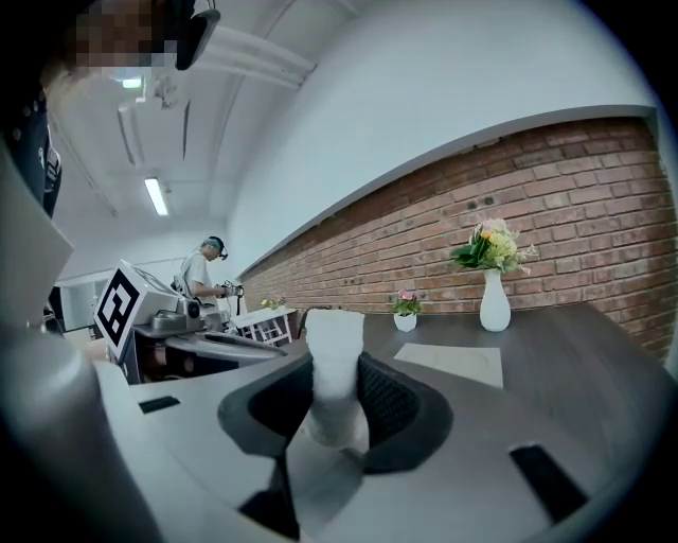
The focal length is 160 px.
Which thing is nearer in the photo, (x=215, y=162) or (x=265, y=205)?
(x=265, y=205)

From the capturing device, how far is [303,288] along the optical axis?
1.44m

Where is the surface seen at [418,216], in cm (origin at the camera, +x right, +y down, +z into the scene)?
(37.3, -26.3, 67.4)

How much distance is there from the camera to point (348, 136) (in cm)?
71.1

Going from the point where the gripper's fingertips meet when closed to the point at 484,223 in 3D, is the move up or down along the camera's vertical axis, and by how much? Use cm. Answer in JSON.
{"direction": "up", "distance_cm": 20.9}

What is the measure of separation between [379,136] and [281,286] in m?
1.65

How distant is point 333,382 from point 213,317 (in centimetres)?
150.2

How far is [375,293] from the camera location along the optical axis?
90.0 cm

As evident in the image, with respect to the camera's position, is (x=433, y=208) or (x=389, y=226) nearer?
(x=433, y=208)

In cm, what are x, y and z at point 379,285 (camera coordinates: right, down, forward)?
(23.0, 6.7, 87.6)

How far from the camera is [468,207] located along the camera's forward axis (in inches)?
20.33

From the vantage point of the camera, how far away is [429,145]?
0.47 metres

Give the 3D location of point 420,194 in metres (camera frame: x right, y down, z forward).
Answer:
(0.376, -0.365, 0.648)

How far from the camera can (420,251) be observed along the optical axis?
69.6 cm

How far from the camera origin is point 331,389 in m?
0.09

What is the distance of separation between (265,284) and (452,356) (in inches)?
89.02

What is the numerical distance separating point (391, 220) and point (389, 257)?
192 millimetres

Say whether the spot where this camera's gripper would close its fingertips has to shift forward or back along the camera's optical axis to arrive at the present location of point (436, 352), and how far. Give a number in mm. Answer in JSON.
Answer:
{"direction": "forward", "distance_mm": 220}

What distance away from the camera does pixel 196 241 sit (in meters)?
2.83

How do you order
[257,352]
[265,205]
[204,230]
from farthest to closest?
[204,230], [265,205], [257,352]

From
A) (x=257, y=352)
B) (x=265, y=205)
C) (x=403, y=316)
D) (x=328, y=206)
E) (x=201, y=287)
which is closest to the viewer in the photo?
(x=257, y=352)

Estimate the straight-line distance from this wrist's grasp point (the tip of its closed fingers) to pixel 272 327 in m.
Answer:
1.58

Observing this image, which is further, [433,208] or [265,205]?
[265,205]

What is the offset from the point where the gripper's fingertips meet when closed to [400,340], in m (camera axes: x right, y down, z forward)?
(0.230, 0.187, 0.421)

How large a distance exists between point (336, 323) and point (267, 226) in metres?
1.70

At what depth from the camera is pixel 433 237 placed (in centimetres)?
64.2

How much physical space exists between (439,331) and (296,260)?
4.134 feet
